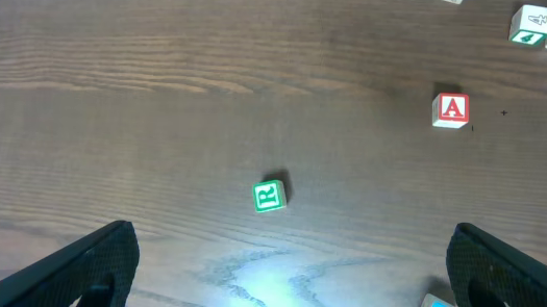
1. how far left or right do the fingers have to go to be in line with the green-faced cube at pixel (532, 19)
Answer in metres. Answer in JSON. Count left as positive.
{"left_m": -0.261}
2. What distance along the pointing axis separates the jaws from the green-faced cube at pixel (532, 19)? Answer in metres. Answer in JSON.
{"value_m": 0.301}
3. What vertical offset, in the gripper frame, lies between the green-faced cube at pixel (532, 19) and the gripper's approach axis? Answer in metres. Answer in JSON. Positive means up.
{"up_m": 0.011}
